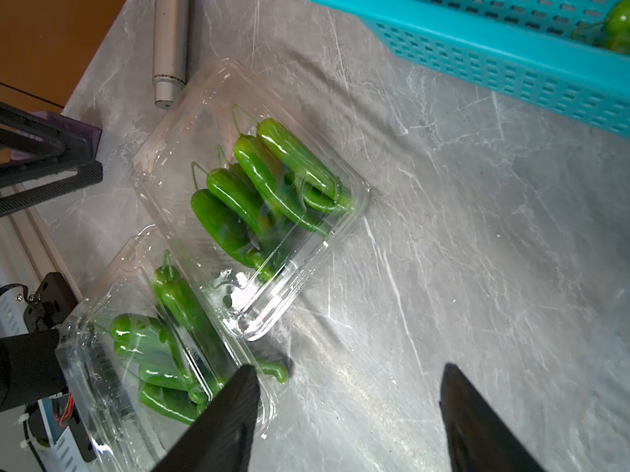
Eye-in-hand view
gripper goes 7.6cm forward, fingertips past the glossy slender green pepper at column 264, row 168? Return a boolean.
False
Is the end effector's horizontal position to the left of the glossy slender green pepper? Return a boolean.
False
